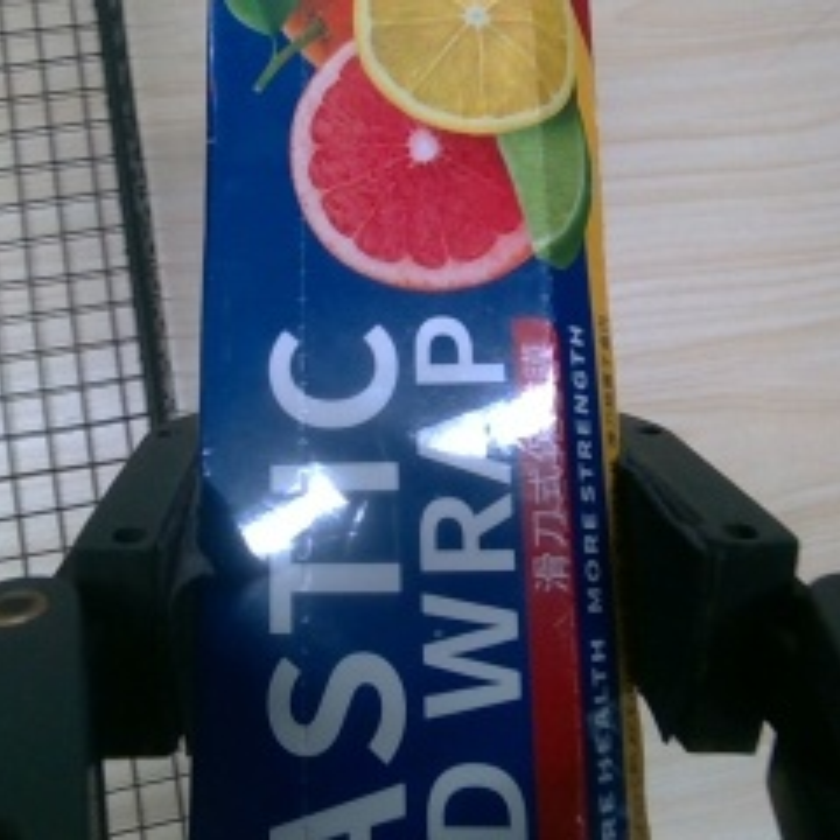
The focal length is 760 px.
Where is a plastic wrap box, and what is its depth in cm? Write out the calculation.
Location: (400, 435)
Edges: (201, 420), (614, 420)
Apparent size = 614 − 201 = 413 px
Real size ≈ 4.5 cm
Distance = focal length × real size ÷ apparent size = 760 × 4.5 ÷ 413 = 8.3 cm
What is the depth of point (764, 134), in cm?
28.8
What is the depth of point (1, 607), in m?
0.068
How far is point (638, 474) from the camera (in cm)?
8.3
